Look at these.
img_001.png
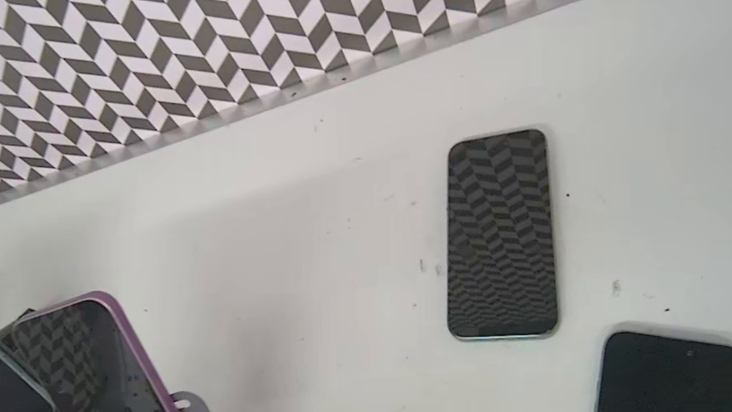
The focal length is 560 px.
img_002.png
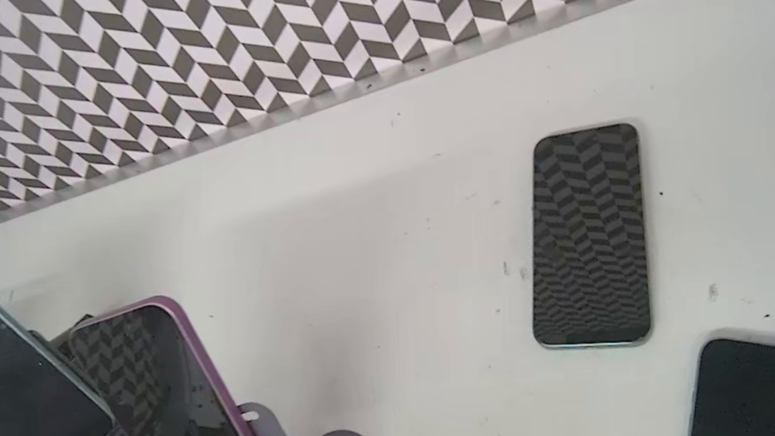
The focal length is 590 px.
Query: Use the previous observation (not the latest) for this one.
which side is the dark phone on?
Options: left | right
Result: right
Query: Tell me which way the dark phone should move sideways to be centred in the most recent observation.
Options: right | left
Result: left
